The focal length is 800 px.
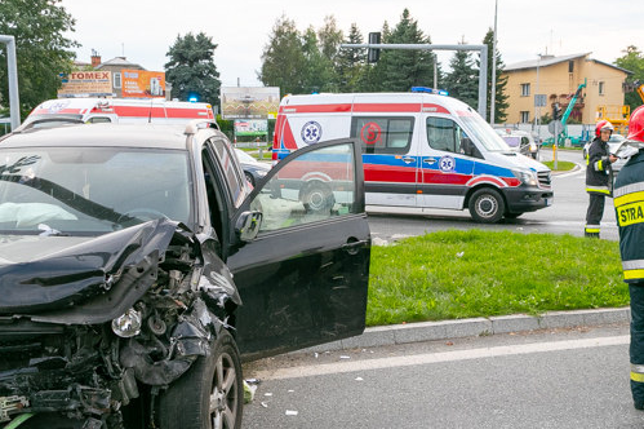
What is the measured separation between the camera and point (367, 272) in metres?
5.14

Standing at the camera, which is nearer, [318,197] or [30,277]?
[30,277]

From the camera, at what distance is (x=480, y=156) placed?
1476 cm

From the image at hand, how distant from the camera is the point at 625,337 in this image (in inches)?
265

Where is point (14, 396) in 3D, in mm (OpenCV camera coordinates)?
(-1142, 674, 2940)

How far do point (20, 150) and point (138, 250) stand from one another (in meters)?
1.92

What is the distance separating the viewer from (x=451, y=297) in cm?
740

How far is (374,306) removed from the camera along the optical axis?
23.3 feet

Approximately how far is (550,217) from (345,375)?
11.4 metres

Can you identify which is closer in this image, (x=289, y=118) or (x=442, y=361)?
(x=442, y=361)

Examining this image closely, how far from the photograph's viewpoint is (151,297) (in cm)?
339

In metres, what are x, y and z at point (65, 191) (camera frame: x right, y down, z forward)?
(-1.39, -0.12, 4.35)

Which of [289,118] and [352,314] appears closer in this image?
[352,314]

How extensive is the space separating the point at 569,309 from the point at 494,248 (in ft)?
9.13

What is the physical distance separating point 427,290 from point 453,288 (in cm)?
25

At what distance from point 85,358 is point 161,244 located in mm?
576

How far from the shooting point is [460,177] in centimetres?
1481

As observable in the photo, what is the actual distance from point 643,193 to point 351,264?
5.95 feet

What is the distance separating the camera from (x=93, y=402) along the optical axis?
10.0 feet

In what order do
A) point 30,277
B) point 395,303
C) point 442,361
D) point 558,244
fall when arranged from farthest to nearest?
point 558,244 → point 395,303 → point 442,361 → point 30,277

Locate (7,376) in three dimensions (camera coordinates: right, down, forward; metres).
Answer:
(-1.17, 0.60, 2.94)

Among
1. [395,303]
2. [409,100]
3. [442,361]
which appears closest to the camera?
[442,361]

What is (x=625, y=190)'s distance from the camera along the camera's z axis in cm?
492
